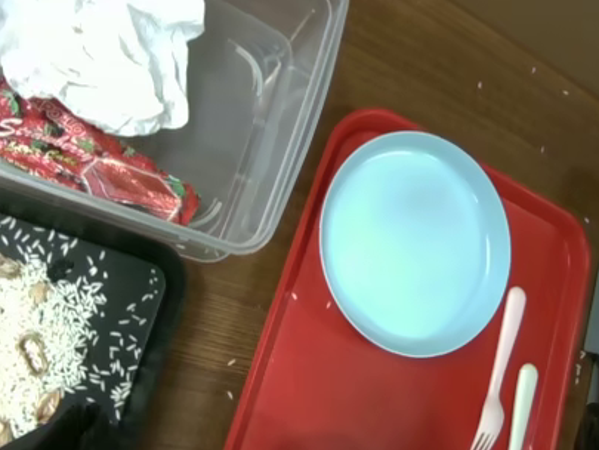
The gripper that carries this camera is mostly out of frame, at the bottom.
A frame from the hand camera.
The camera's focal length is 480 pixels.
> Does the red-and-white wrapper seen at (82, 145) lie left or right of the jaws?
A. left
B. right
A
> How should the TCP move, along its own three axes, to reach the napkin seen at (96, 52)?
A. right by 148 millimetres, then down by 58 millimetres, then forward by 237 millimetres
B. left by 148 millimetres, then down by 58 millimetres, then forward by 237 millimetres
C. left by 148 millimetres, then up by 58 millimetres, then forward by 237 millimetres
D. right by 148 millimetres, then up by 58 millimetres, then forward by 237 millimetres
C
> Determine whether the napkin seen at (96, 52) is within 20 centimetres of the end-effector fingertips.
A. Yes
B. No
B
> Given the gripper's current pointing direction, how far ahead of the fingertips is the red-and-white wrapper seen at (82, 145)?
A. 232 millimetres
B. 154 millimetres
A
